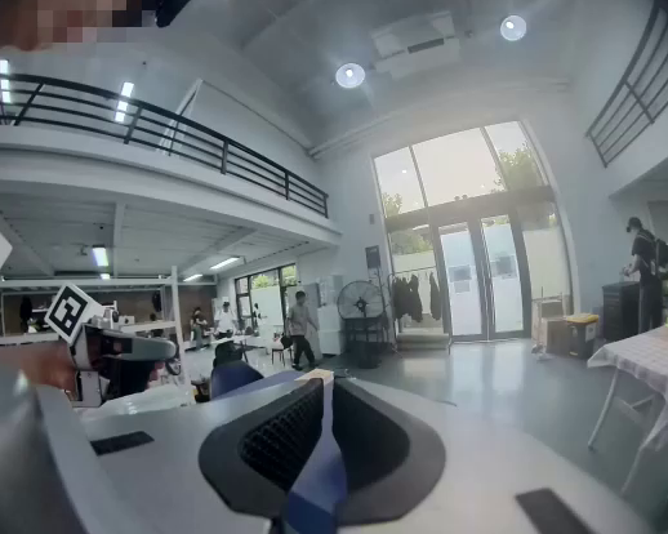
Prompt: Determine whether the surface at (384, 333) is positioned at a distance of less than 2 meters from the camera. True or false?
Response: false

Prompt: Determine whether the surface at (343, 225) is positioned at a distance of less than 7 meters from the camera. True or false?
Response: true

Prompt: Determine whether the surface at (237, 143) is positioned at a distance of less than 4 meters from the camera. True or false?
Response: true

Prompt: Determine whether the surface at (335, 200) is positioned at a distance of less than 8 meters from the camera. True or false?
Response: true

